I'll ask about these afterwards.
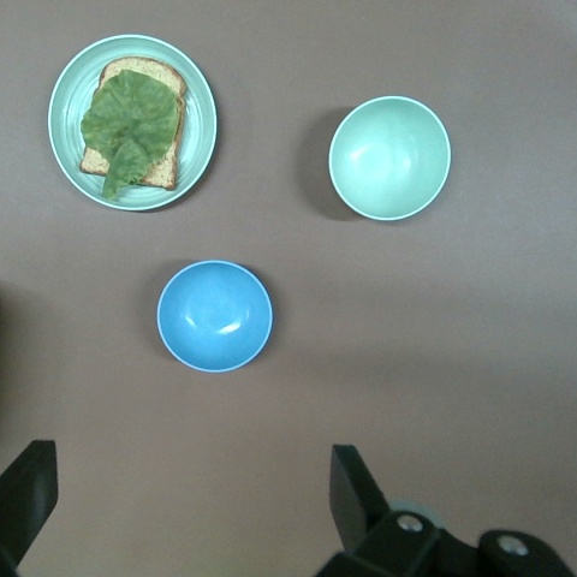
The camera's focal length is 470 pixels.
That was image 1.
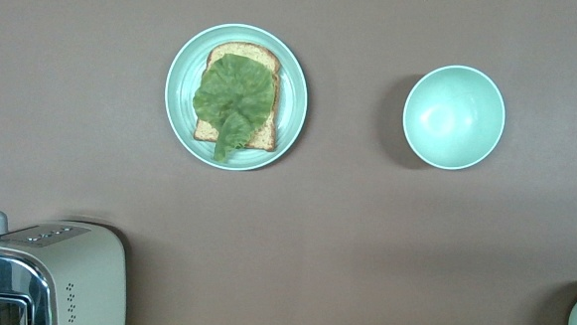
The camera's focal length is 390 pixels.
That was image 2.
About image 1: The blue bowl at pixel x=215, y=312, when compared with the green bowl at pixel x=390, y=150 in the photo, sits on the left.
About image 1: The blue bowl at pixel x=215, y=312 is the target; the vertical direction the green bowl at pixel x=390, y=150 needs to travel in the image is down.
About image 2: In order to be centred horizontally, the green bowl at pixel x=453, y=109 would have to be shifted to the left.
